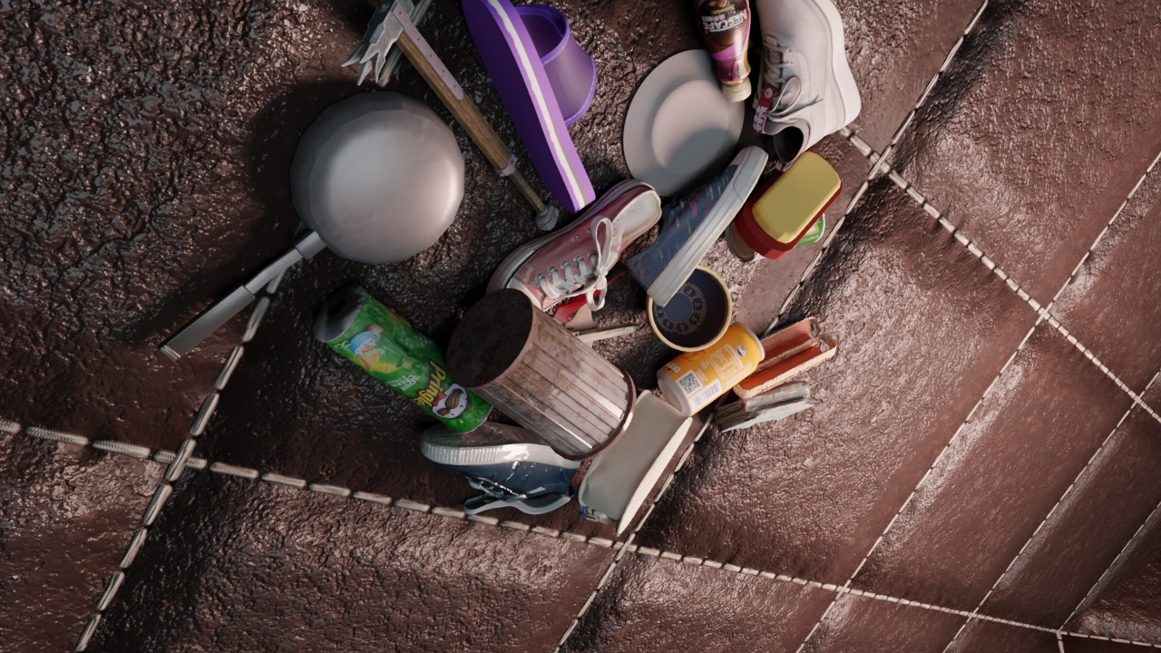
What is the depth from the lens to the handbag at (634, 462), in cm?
116.0
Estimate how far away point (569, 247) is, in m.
0.920
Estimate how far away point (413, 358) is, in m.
0.885
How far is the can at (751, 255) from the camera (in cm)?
111.9
